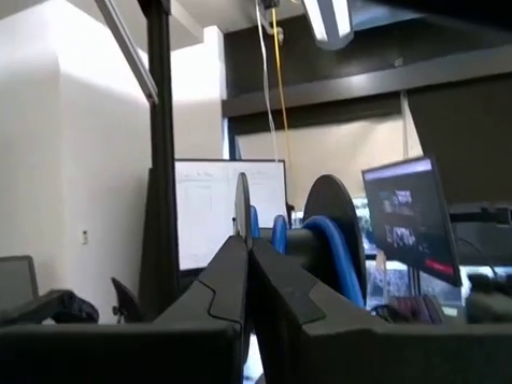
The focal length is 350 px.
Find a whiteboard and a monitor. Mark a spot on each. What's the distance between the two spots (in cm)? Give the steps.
Whiteboard: at (205, 178), depth ~ 304.3 cm
Monitor: at (407, 204), depth ~ 100.6 cm
Gap across the image ~ 65.0 cm
Depth gap = 304.3 - 100.6 = 203.7 cm
Straight-line distance = sqrt(gap across the image**2 + depth gap**2) = sqrt(65.0**2 + 203.7**2) = 213.8 cm
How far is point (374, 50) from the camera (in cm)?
310.8
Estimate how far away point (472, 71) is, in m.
2.774
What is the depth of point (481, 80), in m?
2.755
